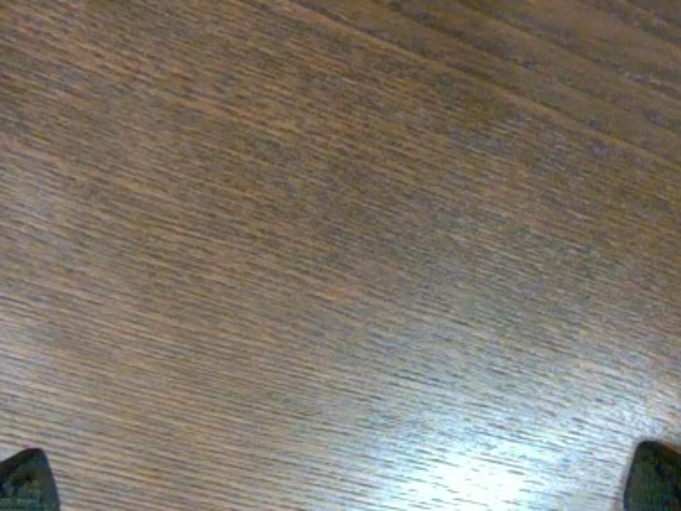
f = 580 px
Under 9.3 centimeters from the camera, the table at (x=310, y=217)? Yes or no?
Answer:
no
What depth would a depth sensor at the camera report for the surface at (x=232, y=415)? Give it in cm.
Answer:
15.1 centimeters
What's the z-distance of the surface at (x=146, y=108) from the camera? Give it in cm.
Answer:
12.6 centimeters
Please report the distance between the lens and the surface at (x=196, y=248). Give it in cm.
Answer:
13.7 centimeters
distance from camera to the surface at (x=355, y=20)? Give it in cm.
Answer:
12.2 centimeters
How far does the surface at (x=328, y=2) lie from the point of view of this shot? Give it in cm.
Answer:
12.1 centimeters
